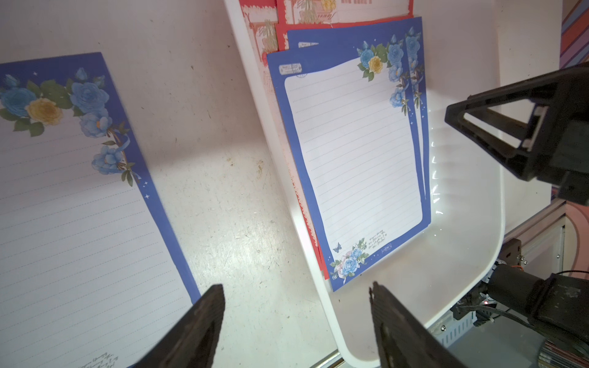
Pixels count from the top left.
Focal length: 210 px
The white storage box and the stationery paper at column 346, row 106: which one is nearer to the camera? Answer in a sentence.
=> The stationery paper is closer to the camera.
What's the span of the stationery paper at column 346, row 106 along its longest direction? A rough figure will do. Tell me briefly.
=> Probably 24 cm.
If you stretched a string from the white storage box at column 434, row 269 straight to the stationery paper at column 346, row 106, how long would it be? A rough figure will do. Answer in a sentence.
=> My estimate is 23 cm.
